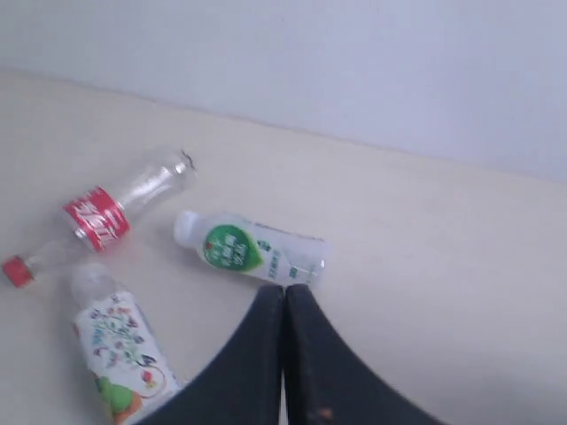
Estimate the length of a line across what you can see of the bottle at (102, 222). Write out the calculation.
Real span ≈ 6.6 cm
Edge pixels: (83, 195), (115, 241)
Apparent span = √((115 - 83)² + (241 - 195)²) = 56 px
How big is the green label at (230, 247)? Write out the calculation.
Real span ≈ 6.1 cm
Edge pixels: (204, 242), (258, 253)
Apparent span = √((258 - 204)² + (253 - 242)²) = 55 px
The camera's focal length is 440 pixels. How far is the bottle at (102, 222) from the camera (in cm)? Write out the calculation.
Depth = focal length × real span / apparent span = 440 × 6.6 / 56 = 51.9 cm
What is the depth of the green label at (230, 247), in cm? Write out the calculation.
Depth = focal length × real span / apparent span = 440 × 6.1 / 55 = 48.8 cm
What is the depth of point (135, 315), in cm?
41.9
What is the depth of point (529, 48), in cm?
48.6
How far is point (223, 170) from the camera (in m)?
0.625
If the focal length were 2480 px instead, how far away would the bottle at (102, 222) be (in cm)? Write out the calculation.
Depth = focal length × real span / apparent span = 2480 × 6.6 / 56 = 292.3 cm
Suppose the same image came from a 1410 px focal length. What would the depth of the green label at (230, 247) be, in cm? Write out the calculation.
Depth = focal length × real span / apparent span = 1410 × 6.1 / 55 = 156.4 cm
